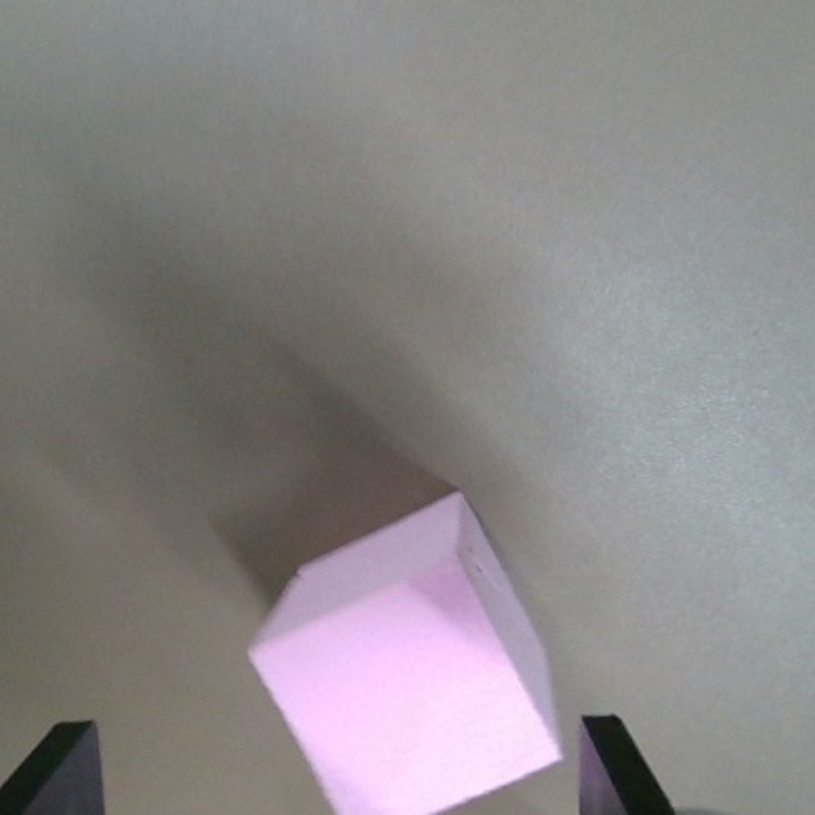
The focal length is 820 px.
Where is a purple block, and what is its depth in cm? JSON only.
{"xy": [398, 654], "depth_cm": 20.4}
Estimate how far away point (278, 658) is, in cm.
20.8
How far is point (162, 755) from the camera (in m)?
0.278
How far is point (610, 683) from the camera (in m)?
0.259
